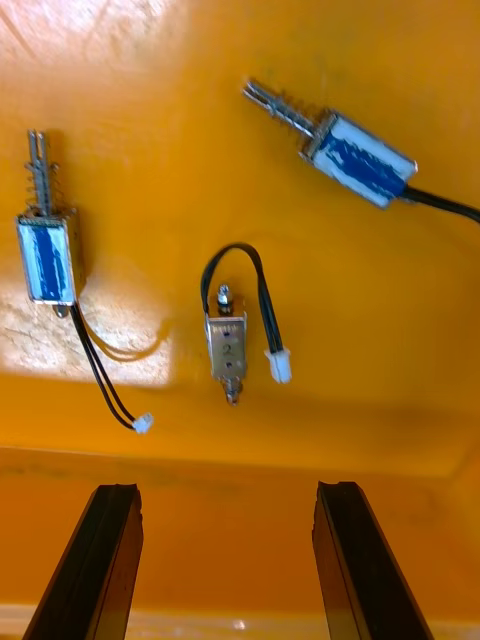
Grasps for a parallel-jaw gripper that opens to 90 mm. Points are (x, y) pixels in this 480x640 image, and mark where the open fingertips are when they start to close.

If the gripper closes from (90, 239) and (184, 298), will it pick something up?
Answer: No

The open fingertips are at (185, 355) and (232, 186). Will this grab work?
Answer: No

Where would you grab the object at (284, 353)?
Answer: [[225, 301], [311, 290]]

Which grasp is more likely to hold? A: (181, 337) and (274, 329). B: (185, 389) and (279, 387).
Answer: B

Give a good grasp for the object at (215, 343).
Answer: [[168, 327], [276, 365]]

